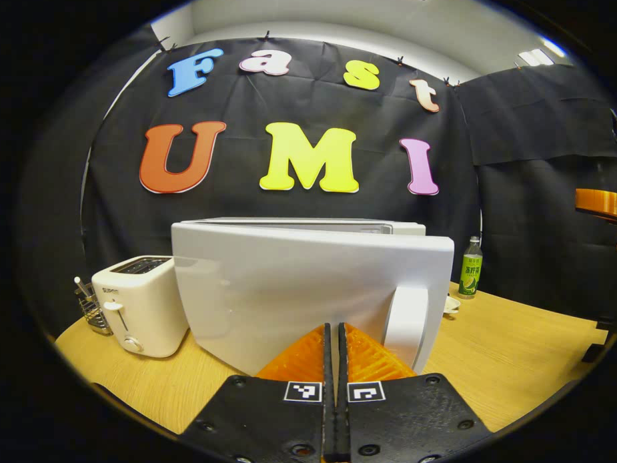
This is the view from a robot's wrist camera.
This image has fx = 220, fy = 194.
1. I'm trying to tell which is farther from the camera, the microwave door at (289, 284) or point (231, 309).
point (231, 309)
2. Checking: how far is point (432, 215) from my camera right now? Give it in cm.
around 77.1 centimeters
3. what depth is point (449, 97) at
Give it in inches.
around 33.0 inches
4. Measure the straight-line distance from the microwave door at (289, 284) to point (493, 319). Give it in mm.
around 502 millimeters
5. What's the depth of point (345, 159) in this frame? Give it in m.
around 0.717 meters
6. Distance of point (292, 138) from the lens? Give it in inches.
around 26.8 inches
